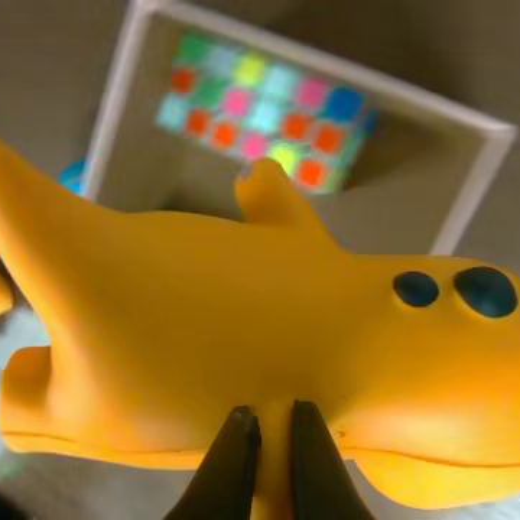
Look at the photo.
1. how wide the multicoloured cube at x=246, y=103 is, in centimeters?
about 5.8 cm
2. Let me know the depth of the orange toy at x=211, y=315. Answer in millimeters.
about 97 mm
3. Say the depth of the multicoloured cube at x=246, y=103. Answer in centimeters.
about 26.8 cm
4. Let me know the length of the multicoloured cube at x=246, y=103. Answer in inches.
about 4.7 in
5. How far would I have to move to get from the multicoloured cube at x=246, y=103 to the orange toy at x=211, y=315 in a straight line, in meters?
about 0.199 m
